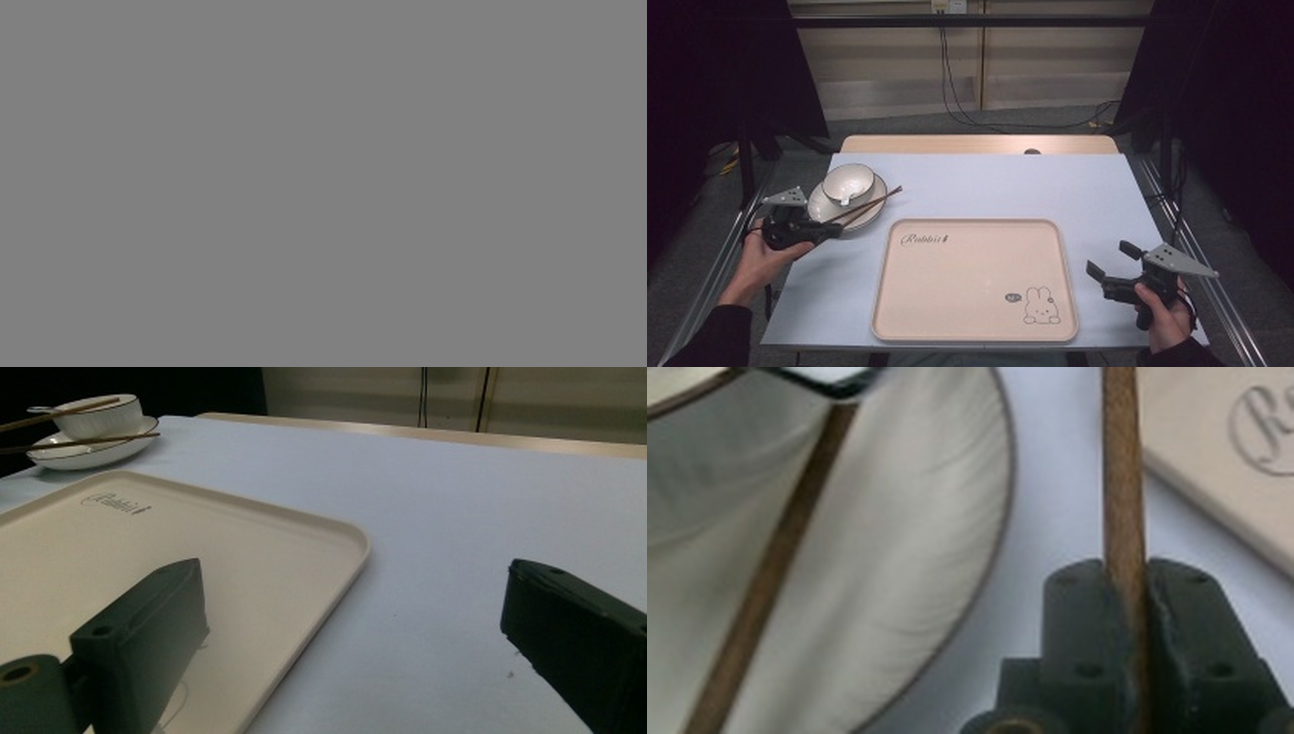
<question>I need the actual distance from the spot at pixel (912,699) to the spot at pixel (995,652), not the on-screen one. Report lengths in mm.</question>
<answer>23 mm</answer>
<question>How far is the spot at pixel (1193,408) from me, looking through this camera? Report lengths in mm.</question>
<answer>221 mm</answer>
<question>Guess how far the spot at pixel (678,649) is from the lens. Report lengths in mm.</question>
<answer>171 mm</answer>
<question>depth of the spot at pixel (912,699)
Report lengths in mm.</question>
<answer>170 mm</answer>
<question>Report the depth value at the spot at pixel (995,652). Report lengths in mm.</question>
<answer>177 mm</answer>
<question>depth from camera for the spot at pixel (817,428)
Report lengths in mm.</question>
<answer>163 mm</answer>
